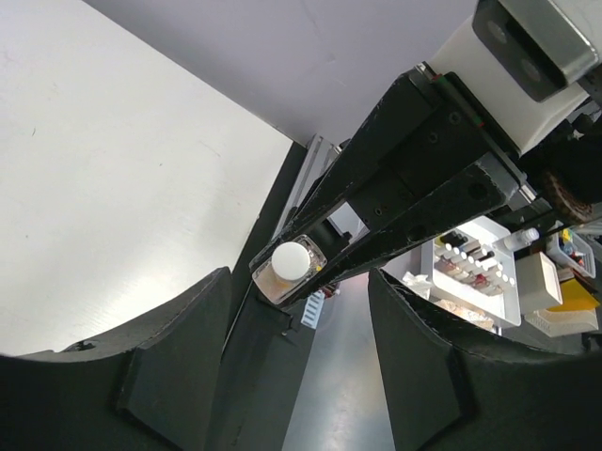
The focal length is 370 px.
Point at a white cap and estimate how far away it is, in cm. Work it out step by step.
Position in the image: (292, 260)
Endpoints: (290, 241), (290, 280)
Size in the image = 280 − 241 = 39 px
Actual size ≈ 1.6 cm
Depth = focal length × actual size ÷ size in the image = 370 × 1.6 ÷ 39 = 15.2 cm
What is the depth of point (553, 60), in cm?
11.7
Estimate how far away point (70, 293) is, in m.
0.464
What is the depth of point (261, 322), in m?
0.571
